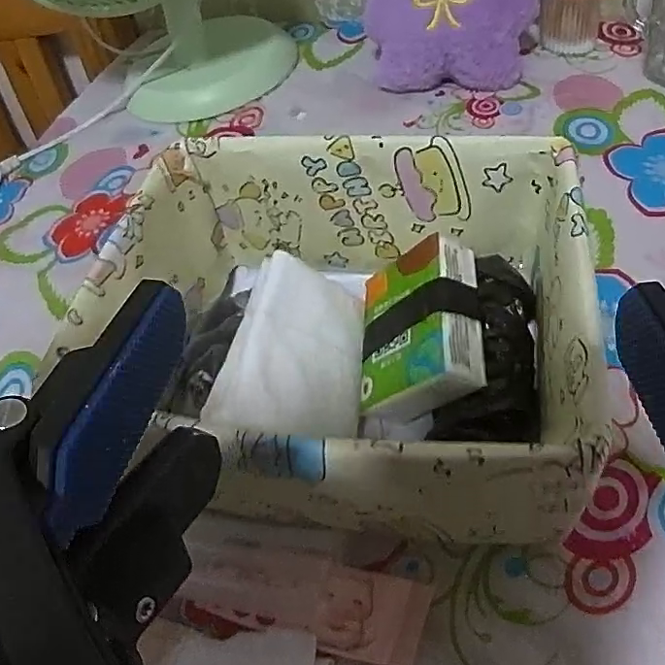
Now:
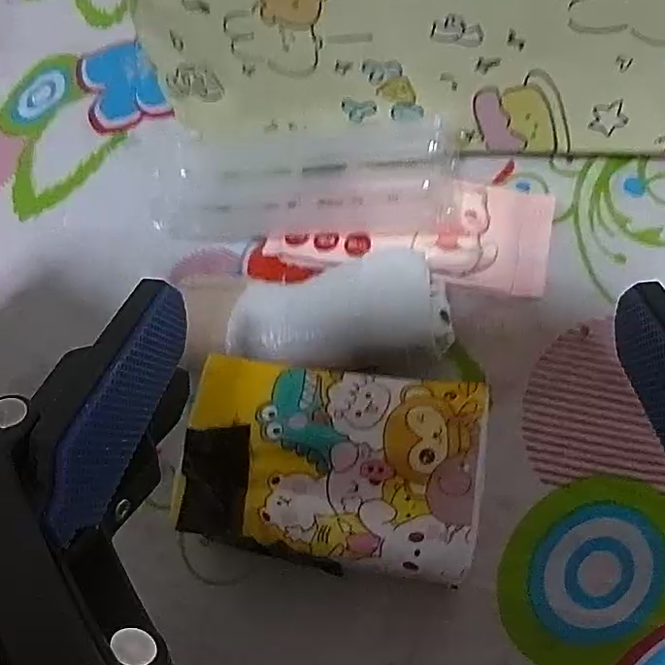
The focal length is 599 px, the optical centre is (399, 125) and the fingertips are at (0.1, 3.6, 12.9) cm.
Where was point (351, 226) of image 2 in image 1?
[260, 606]
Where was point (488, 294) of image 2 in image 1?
out of view
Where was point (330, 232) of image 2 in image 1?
[243, 609]
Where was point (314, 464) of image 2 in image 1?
out of view
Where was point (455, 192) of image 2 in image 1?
[346, 582]
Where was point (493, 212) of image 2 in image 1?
[377, 598]
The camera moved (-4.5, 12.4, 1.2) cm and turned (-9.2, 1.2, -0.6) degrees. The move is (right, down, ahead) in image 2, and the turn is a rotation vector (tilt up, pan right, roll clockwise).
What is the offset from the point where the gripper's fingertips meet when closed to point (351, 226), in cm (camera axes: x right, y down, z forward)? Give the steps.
Same point in image 1: (260, 606)
Lens distortion: too large to triangulate
Depth by eye: about 19.1 cm
Right of the camera = (x - centre x) * depth / focal length = (351 - 399) * 19.1 / 599 = -1.5 cm
Down from the camera = (y - centre y) * depth / focal length = (226 - 125) * 19.1 / 599 = 3.2 cm
From the fingertips = (right, down, depth) - fingertips = (-1.5, 3.2, 19.1) - (0.1, 3.6, 12.9) = (-1.6, -0.4, 6.2) cm
Between the fingers? no
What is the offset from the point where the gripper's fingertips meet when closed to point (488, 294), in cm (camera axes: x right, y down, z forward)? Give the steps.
Same point in image 1: out of view, so can't triangulate
Depth by eye: about 18.0 cm
Right of the camera: about 2.8 cm
Down from the camera: about 5.3 cm
From the fingertips = (right, down, depth) - fingertips = (2.8, 5.3, 18.0) - (0.1, 3.6, 12.9) = (2.7, 1.7, 5.1) cm
Between the fingers? no
